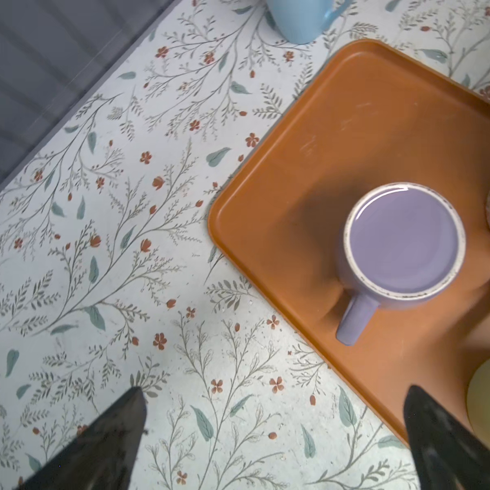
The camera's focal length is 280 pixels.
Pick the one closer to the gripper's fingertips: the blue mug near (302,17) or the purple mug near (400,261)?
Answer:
The purple mug.
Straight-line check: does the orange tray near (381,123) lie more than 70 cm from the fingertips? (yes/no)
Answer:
No.
